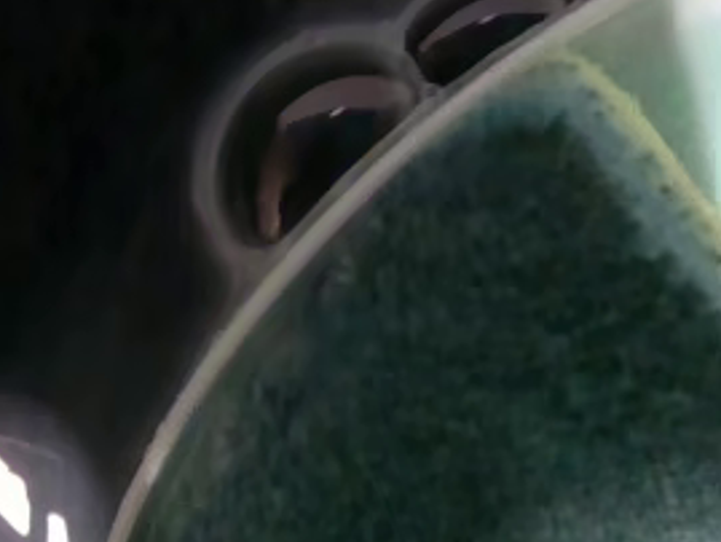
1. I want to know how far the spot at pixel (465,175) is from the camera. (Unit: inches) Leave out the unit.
3.9
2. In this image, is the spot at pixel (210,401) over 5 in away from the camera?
No.
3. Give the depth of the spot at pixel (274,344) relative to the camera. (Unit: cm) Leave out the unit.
9.7
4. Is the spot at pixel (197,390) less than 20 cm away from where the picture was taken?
Yes.
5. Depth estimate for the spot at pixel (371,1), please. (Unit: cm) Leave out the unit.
8.8
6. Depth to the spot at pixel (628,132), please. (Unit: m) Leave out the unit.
0.108
